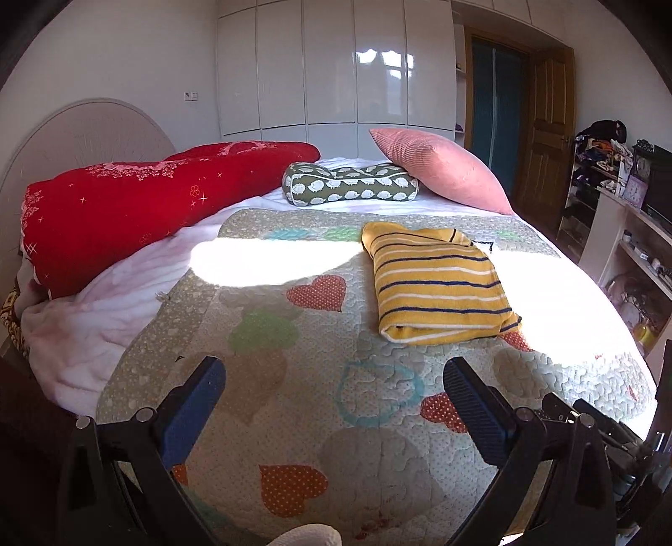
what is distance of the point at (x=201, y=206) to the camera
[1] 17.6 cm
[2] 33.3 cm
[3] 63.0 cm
[3]
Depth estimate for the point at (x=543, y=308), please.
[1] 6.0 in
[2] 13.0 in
[2]
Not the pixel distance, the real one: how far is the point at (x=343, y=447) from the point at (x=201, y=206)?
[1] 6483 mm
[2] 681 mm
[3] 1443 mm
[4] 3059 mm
[2]
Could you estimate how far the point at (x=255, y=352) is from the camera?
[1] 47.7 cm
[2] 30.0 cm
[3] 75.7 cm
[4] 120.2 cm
[2]
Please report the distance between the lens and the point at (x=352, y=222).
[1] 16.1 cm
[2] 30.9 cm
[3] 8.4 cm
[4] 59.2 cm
[4]
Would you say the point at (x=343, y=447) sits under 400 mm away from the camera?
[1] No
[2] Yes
[2]
